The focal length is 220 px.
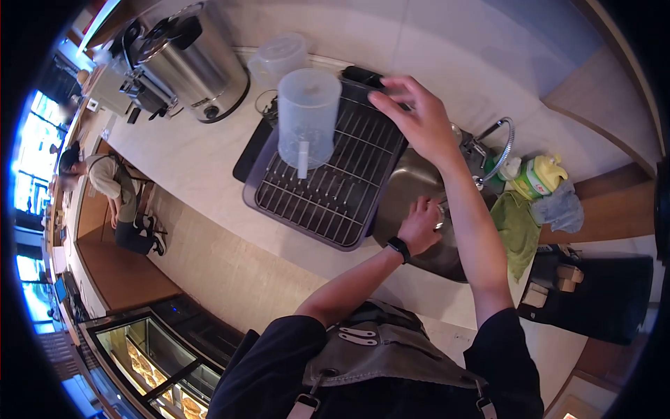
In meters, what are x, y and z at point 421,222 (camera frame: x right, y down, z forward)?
(0.175, 0.025, 0.463)

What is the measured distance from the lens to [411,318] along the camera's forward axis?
1.552 ft

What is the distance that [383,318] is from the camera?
45.8 centimetres

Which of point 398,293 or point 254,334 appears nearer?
point 254,334

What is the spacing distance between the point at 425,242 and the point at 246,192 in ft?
1.47

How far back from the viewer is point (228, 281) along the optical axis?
1.41m

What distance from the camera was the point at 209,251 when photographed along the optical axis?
147.0 centimetres

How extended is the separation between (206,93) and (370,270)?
0.73 meters

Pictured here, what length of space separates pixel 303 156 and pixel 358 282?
11.24 inches

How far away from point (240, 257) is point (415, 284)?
1317 millimetres

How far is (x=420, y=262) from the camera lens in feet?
2.65

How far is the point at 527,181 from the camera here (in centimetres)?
49.9

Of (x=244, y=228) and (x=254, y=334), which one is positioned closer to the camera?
(x=254, y=334)

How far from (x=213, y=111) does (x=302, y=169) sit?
0.44 meters

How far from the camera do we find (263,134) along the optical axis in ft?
2.01

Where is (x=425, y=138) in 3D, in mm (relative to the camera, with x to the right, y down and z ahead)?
(102, -90, 245)

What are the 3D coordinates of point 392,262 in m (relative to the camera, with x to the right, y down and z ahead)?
(0.101, 0.106, 0.430)

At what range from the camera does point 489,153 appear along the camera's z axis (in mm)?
606

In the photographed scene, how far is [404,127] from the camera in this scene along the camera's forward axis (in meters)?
0.25

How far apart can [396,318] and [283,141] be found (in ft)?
1.65
